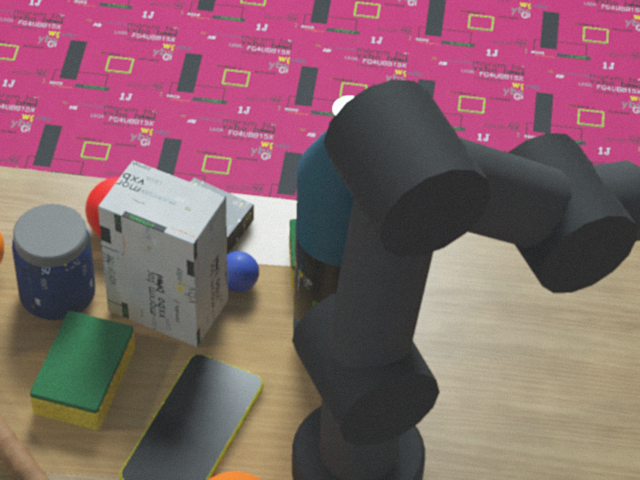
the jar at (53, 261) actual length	0.1 meters.
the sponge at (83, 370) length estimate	0.1 meters.
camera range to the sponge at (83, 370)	1.8 meters.
